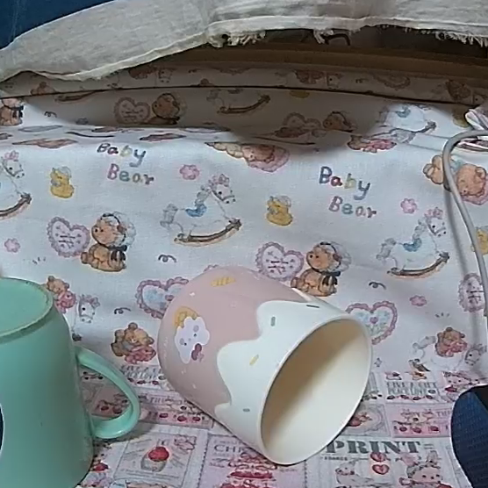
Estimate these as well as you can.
The real-world width of the pink cup is close to 75 millimetres.
The distance from the camera to the teal mug is 206 millimetres.
The distance between the lens and the pink cup is 230 millimetres.
At full length, the pink cup measures close to 116 millimetres.
